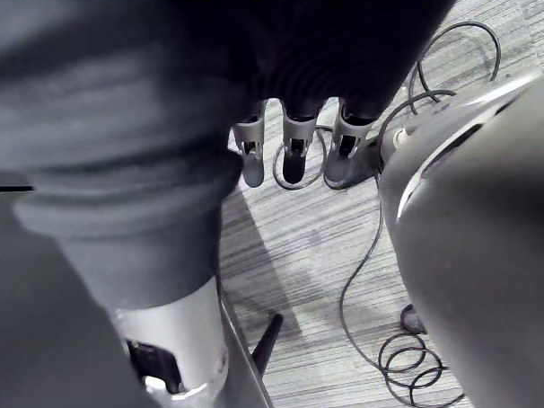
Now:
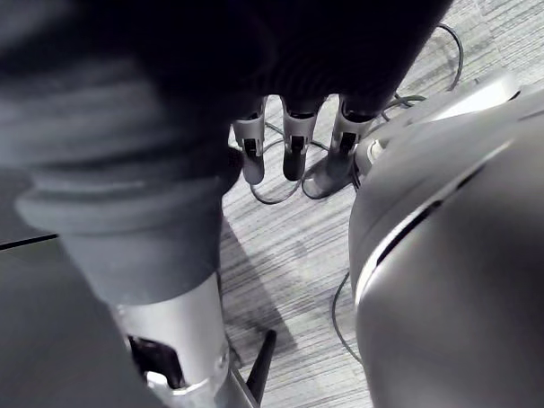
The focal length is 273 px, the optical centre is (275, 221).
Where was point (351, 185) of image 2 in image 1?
[372, 179]
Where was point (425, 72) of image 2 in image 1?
[460, 71]
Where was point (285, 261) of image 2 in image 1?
[299, 249]
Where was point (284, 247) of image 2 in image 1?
[299, 234]
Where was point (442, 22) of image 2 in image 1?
[480, 23]
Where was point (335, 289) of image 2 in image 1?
[345, 281]
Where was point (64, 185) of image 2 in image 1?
on the gripper
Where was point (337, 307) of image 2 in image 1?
[345, 299]
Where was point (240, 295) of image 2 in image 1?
[251, 277]
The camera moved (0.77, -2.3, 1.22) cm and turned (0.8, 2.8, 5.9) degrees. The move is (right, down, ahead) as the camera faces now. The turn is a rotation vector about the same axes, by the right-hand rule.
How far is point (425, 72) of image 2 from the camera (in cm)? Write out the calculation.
Same point in image 1: (460, 71)
Lens distortion: small
With the camera's turn undone = (460, 71) rotated by (-0.8, -2.8, -5.9) degrees = (424, 63)
Disparity in y = 63 - 72 = -9 px, too small to triangulate
Depth by eye ≈ 46.9 cm
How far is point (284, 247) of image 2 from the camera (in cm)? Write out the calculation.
Same point in image 1: (299, 234)
Lens distortion: small
With the camera's turn undone = (299, 234) rotated by (-0.8, -2.8, -5.9) degrees = (287, 236)
Disparity in y = 236 - 247 = -11 px
Pixels from centre = 236 - 221 = 15 px
Depth = (focal length · move down - pixels from centre · move ahead) / disparity = (273 · (-2.3) - 15 · 1.22) / (-11) = (-627.9 - 18.3) / (-11) = -646.2 / (-11) = 58.7 cm
